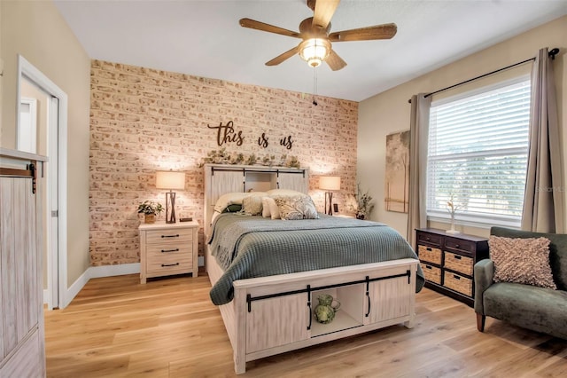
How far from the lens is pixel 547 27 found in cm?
255

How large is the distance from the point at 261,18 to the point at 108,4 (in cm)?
140

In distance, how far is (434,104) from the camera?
3.69 metres

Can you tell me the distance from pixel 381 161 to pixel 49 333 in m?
4.74

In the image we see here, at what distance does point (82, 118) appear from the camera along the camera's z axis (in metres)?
3.20

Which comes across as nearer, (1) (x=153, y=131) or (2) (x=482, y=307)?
(2) (x=482, y=307)

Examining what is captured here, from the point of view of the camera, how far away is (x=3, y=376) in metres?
0.88

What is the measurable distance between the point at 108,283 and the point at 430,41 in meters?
4.84

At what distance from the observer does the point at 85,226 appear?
3350mm

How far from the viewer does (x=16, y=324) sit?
38.6 inches

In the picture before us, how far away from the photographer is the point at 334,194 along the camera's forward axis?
503 cm

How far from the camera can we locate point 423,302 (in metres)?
2.92

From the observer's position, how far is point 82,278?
3.19 m

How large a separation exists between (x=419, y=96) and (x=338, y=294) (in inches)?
118

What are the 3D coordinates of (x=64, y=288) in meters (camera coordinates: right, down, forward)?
(-2.26, 1.03, 2.67)

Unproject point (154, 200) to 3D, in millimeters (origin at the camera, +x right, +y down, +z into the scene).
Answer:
(-1890, 175, 3797)

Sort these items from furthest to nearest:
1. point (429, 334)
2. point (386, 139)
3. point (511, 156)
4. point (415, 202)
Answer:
1. point (386, 139)
2. point (415, 202)
3. point (511, 156)
4. point (429, 334)

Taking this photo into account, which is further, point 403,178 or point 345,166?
point 345,166

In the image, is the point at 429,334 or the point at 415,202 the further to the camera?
the point at 415,202

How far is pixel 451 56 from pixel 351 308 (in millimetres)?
3255

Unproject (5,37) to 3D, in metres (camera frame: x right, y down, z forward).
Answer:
(-1.85, -1.01, 1.72)

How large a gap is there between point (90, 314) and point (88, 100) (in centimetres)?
261

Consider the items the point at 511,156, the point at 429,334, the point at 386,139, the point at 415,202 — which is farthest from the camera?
the point at 386,139
